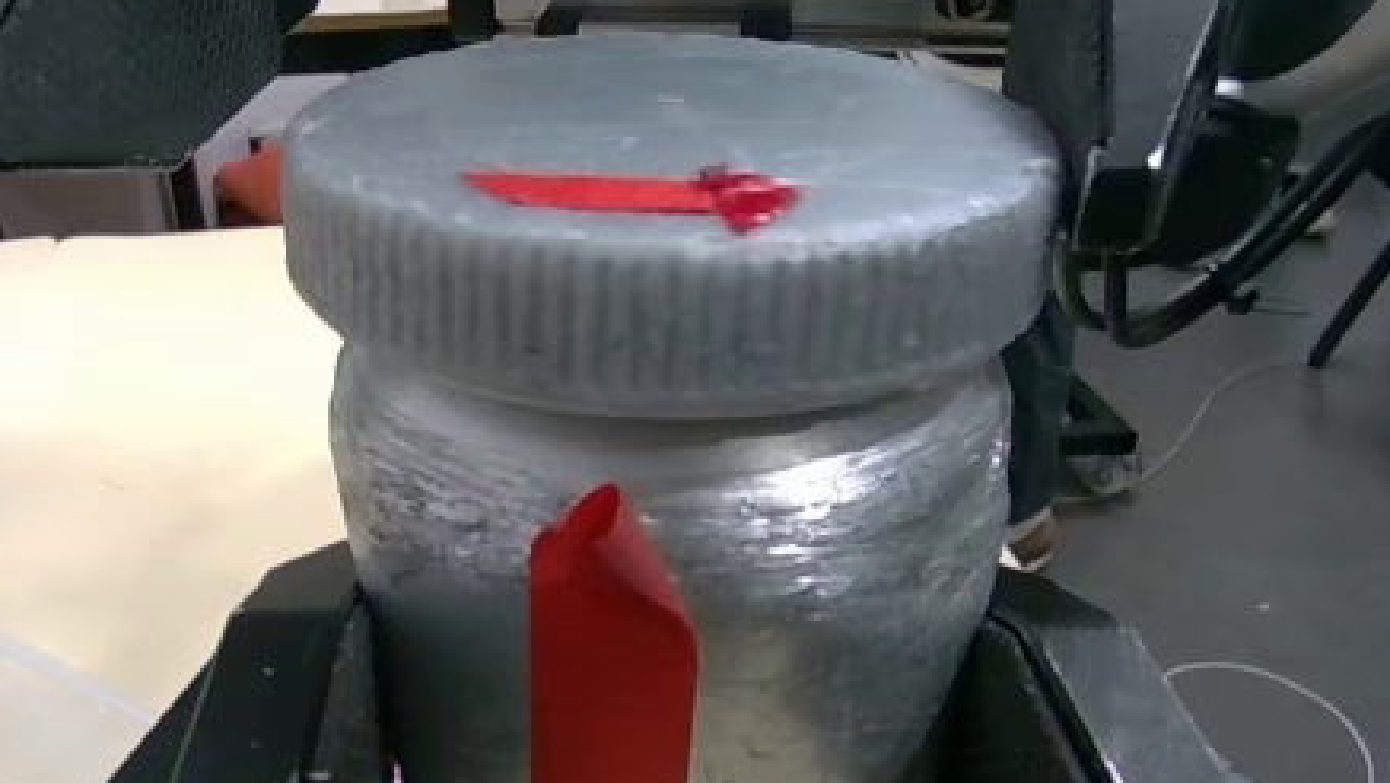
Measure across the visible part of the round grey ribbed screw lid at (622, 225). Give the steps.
True size ≈ 4.3 cm
Edges: (287, 225), (1051, 225)
Size in pixels = 1051 - 287 = 764 px
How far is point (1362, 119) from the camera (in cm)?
31.7
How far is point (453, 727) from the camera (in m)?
0.080
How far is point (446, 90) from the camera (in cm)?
8.5
